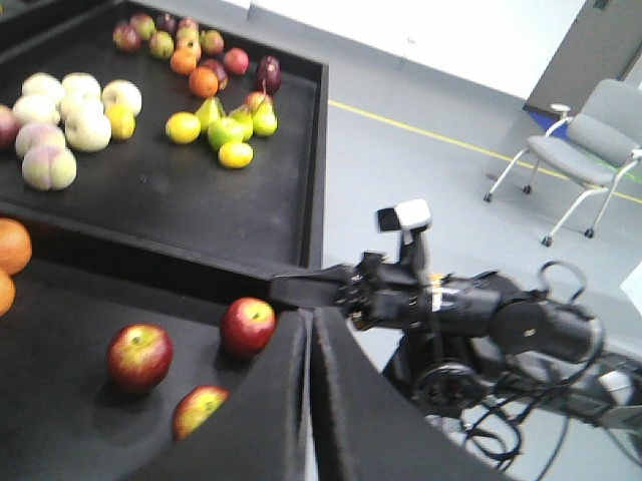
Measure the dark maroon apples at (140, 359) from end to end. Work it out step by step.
True size ≈ 8.0 cm
Edges: (140, 324), (140, 394)
Apparent size = 394 - 324 = 70 px
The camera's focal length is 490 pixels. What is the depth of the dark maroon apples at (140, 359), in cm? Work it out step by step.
Depth = focal length × true size / apparent size = 490 × 8.0 / 70 = 56.0 cm
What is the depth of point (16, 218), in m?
0.68
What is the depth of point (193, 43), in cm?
146.5
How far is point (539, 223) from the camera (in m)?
3.03
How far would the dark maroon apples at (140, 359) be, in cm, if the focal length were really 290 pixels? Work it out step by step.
Depth = focal length × true size / apparent size = 290 × 8.0 / 70 = 33.1 cm
